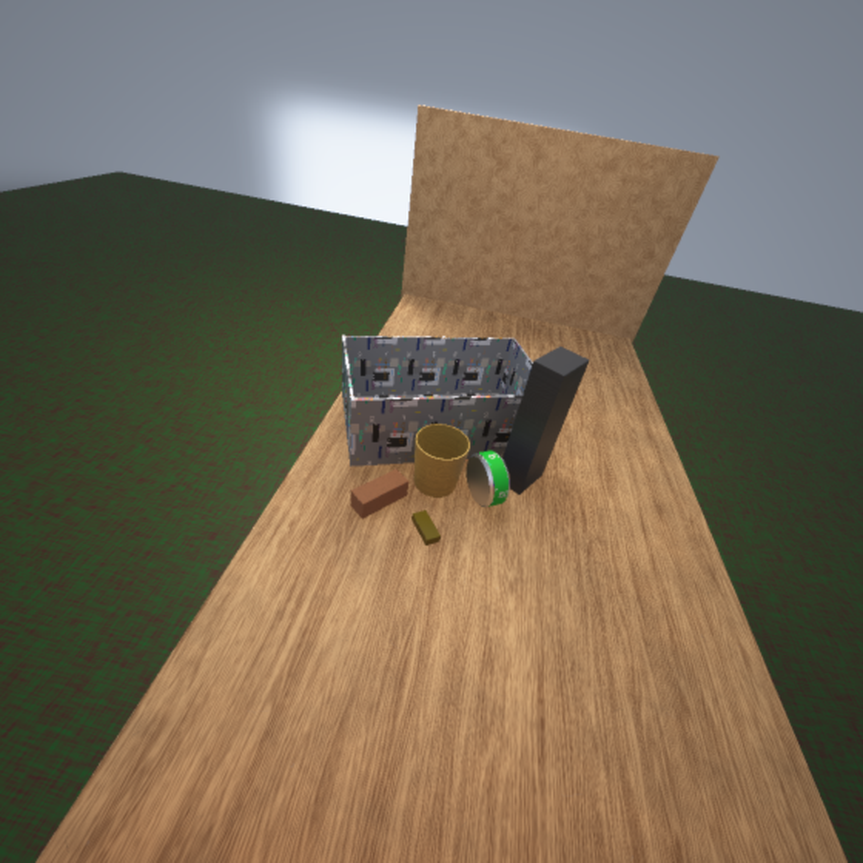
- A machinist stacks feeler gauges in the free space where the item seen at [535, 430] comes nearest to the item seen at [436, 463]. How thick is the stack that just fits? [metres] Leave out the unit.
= 0.065
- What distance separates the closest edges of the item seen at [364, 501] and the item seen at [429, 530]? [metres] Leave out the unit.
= 0.041
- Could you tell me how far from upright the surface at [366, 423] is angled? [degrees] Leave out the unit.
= 0
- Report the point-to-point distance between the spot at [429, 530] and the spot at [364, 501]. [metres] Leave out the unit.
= 0.102
